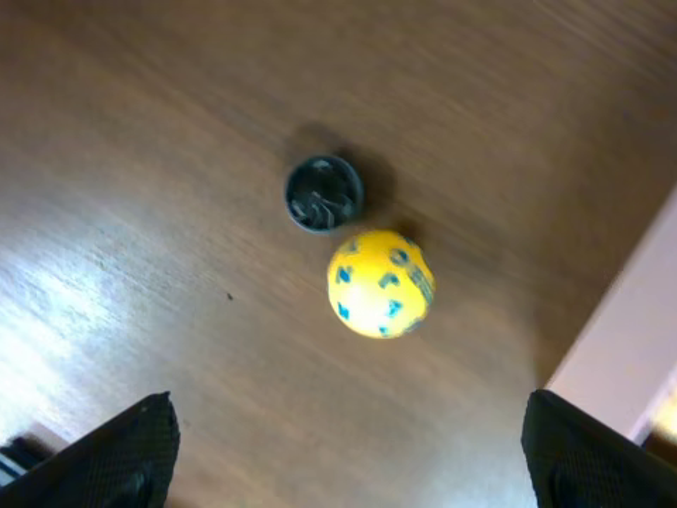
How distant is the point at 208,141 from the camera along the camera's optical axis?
0.34m

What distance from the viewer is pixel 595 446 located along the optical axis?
6.7 centimetres

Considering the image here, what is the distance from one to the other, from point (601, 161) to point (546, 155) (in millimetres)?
34

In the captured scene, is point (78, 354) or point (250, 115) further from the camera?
point (78, 354)

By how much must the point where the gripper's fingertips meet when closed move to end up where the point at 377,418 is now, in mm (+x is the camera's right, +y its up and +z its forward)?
(26, -87, 239)

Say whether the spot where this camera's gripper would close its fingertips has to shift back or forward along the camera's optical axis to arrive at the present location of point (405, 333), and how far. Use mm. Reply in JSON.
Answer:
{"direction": "forward", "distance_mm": 228}

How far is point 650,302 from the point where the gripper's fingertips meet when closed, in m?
0.23

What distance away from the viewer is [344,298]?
26.9 cm

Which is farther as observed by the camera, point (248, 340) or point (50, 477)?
point (248, 340)

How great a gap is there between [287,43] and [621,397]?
11.68 inches

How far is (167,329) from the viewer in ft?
1.18

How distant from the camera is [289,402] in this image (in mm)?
346

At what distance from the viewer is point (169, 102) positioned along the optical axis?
1.107 feet

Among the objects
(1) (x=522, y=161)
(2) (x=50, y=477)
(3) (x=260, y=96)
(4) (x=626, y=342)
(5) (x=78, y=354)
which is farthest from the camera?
(5) (x=78, y=354)

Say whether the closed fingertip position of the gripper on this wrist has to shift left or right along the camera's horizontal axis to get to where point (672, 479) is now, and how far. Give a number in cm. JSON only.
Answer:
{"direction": "right", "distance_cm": 4.1}

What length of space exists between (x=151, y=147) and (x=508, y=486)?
0.36 metres

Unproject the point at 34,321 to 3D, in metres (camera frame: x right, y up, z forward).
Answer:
(-0.249, -0.055, 0.381)

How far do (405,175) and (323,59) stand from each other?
0.10 meters

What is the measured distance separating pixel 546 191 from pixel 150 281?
0.29 meters

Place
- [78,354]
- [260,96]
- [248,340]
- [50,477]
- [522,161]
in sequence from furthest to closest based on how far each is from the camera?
[78,354] > [248,340] > [260,96] > [522,161] > [50,477]

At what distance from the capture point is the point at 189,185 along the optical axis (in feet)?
1.12

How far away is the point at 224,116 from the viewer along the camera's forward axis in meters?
0.33

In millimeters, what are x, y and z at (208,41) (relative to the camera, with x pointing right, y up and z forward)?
(-92, 151, 327)

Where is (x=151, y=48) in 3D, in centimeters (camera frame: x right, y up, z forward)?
(-13.6, 14.9, 33.5)

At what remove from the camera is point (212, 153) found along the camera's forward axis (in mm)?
335

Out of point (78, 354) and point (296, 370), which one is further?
point (78, 354)

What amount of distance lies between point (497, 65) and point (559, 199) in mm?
96
